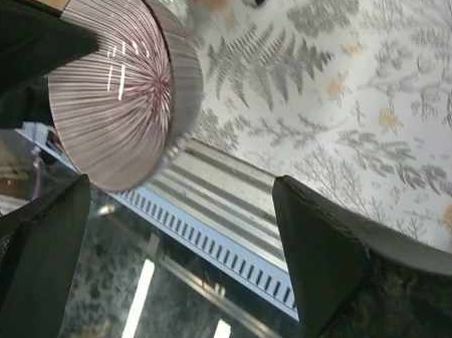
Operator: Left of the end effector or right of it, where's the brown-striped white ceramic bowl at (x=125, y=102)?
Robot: left
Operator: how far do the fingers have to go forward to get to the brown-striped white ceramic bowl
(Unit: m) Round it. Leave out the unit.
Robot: 0.08
